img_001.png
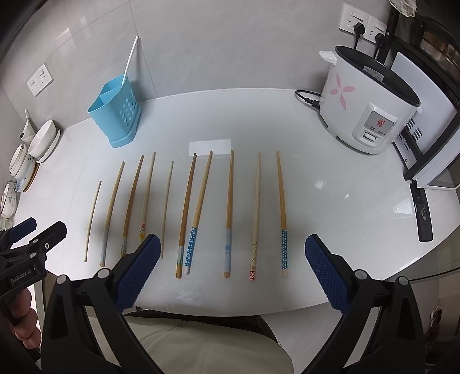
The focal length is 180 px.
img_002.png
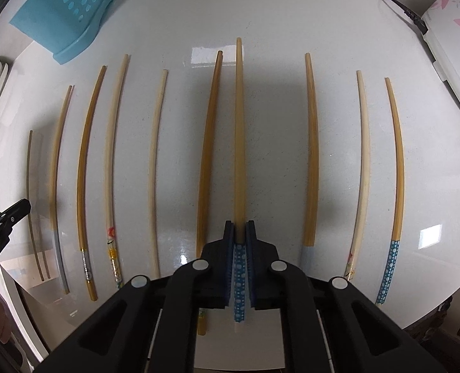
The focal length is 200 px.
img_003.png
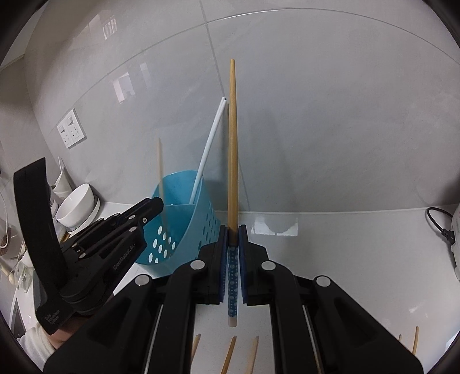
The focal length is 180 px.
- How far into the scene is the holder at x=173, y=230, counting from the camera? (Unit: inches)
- 10.4 inches
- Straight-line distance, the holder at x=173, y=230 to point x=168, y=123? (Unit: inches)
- 6.8 inches
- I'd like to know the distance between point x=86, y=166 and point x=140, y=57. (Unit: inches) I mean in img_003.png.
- 15.9 inches
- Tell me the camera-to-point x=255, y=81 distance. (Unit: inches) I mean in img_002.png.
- 5.5 inches
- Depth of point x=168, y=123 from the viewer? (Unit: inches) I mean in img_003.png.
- 10.4 inches
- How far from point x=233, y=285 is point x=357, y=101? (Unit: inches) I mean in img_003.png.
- 9.9 inches
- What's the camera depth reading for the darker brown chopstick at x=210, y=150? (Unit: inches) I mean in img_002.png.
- 5.5 inches
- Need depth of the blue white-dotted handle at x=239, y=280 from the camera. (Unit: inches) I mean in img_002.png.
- 4.7 inches
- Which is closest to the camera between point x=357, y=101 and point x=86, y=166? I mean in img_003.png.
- point x=357, y=101
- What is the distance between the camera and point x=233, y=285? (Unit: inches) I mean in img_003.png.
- 4.6 inches
